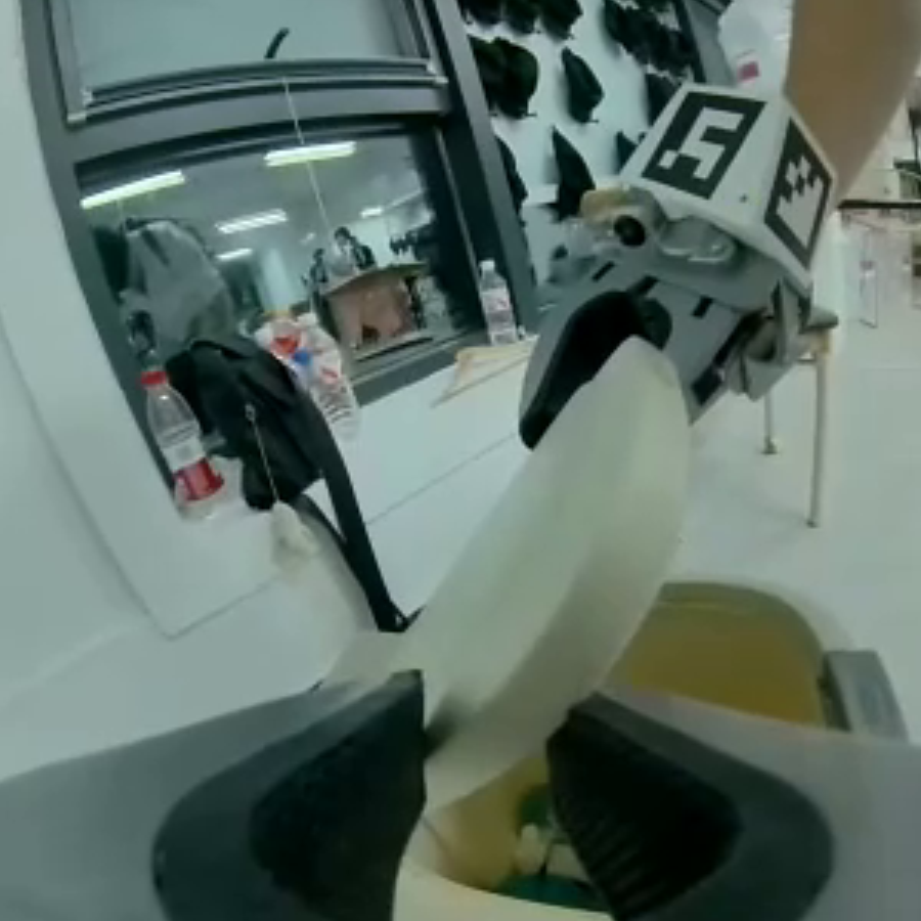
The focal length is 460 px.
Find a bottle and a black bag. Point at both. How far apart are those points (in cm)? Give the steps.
Bottle: at (182, 440), depth ≈ 59.7 cm
Black bag: at (244, 391), depth ≈ 57.1 cm
Difference in the image plane ≈ 13.1 cm
Depth difference = 59.7 − 57.1 = 2.6 cm
Straight-line distance = √(difference in the image plane² + depth difference²) = √(13.1² + 2.6²) = 13.4 cm
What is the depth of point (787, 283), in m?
0.180
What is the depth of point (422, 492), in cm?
77.1
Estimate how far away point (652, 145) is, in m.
0.204
